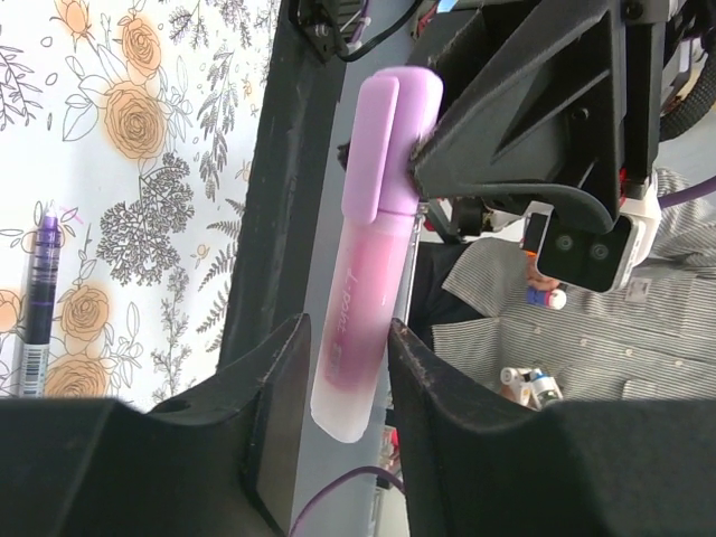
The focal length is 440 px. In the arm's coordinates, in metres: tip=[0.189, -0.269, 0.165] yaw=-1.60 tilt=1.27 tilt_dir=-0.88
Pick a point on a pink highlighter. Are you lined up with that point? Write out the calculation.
Pink highlighter: at (398, 100)
Spot straight below the gripper: (52, 284)
Gap right in the picture ≈ -0.009 m (as if seen from straight overhead; perspective puts the point's pixel right of the landing spot)
Gap up in the picture ≈ 0.070 m
Picture right, in the arm's axes = (cos(yaw), sin(yaw)) = (cos(-1.60), sin(-1.60)) = (-0.029, -1.000)
Picture up, in the arm's axes = (-sin(yaw), cos(yaw)) = (1.000, -0.029)
Move = gap right × picture right + gap up × picture up = -0.009 × (-0.029, -1.000) + 0.070 × (1.000, -0.029) = (0.070, 0.007) m
Goal = tip + move = (0.189, -0.269) + (0.070, 0.007) = (0.259, -0.262) m
Distance to move = √(0.070² + 0.007²) = 0.070 m
Lined up (within 0.02 m)? 0.070 ≥ 0.02, so no
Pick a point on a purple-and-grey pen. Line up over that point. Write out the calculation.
Purple-and-grey pen: at (46, 256)
Spot straight below the gripper: (52, 284)
Gap right in the picture ≈ -0.006 m
Gap up in the picture ≈ 0.015 m
Picture right, in the arm's axes = (cos(yaw), sin(yaw)) = (cos(-1.60), sin(-1.60)) = (-0.029, -1.000)
Picture up, in the arm's axes = (-sin(yaw), cos(yaw)) = (1.000, -0.029)
Move = gap right × picture right + gap up × picture up = -0.006 × (-0.029, -1.000) + 0.015 × (1.000, -0.029) = (0.015, 0.006) m
Goal = tip + move = (0.189, -0.269) + (0.015, 0.006) = (0.204, -0.263) m
Distance to move = √(0.015² + 0.006²) = 0.016 m
Lined up before moving (within 0.02 m)? 0.016 < 0.02, so yes
